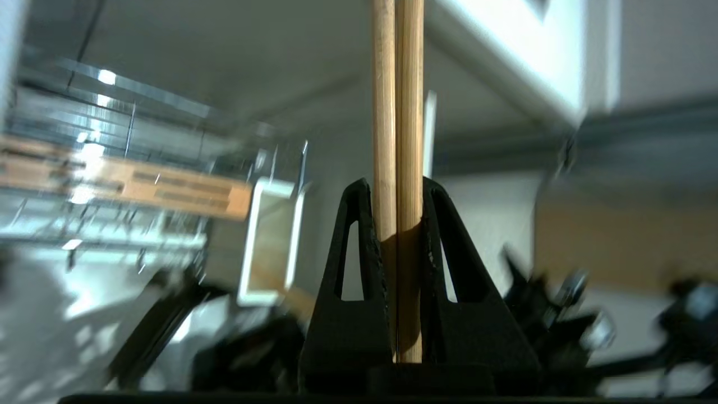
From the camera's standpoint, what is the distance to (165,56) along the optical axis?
502 millimetres

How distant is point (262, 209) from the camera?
1.674 ft

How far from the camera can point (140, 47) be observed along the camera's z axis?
1.559 ft

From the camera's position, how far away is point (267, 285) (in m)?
0.506
